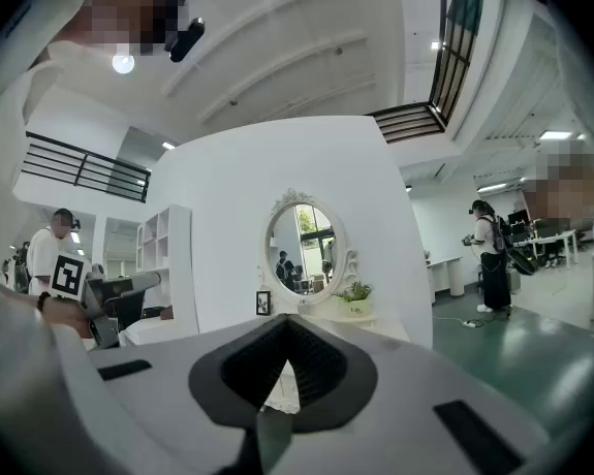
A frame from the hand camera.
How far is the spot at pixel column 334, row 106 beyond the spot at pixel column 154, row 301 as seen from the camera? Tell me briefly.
Just about 2361 millimeters.
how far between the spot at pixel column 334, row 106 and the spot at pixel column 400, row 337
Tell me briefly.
~5294 millimeters
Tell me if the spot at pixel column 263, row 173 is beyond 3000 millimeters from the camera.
No.
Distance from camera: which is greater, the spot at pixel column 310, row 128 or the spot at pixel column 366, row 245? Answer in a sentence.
The spot at pixel column 310, row 128 is the more distant one.
